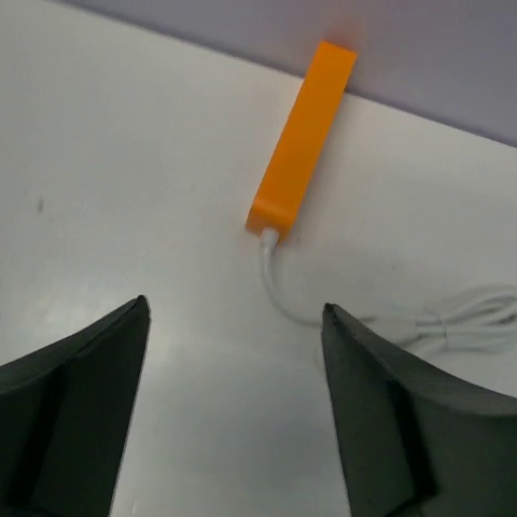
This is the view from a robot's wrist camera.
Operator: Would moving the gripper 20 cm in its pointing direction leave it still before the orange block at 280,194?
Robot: No.
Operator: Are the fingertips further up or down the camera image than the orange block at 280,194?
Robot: Down.
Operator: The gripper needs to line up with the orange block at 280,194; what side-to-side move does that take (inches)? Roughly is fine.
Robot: 1 to the right
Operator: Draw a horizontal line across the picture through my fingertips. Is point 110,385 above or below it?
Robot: Below.
